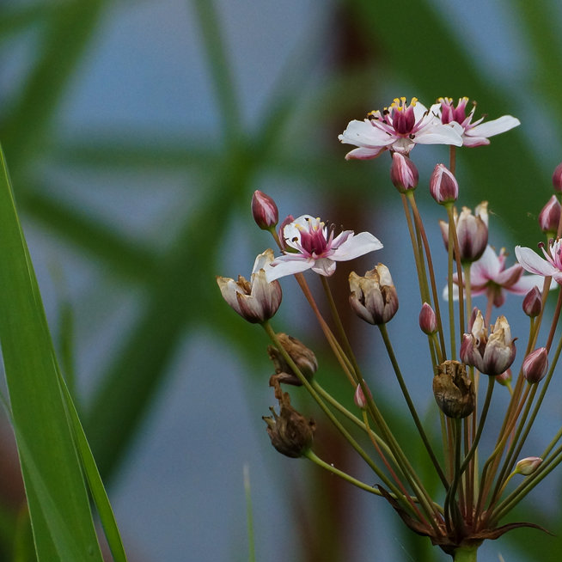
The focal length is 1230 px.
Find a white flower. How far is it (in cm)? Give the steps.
Position in the image: (397, 130)
Opposite edges: (339, 137), (458, 124)
Size in pixels = √((458 - 339)² + (137 - 124)²) = 120 px
True size ≈ 2.6 cm
Depth = focal length · true size / size in pixels = 1230 · 2.6 / 120 = 26.6 cm
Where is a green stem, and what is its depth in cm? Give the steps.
Position in the image: (412, 404)
Opposite edges: (379, 326), (445, 486)
Size in pixels = √((445 - 379)² + (486 - 326)²) = 173 px
True size ≈ 3.3 cm
Depth = focal length · true size / size in pixels = 1230 · 3.3 / 173 = 23.5 cm
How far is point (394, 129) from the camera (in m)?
0.264
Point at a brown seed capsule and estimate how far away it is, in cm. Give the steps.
Position in the image: (289, 428)
Opposite edges: (275, 383), (301, 455)
Size in pixels = √((301 - 275)² + (455 - 383)²) = 77 px
True size ≈ 1.5 cm
Depth = focal length · true size / size in pixels = 1230 · 1.5 / 77 = 24.0 cm
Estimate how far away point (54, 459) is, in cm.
23.5
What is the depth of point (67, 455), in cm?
23.5
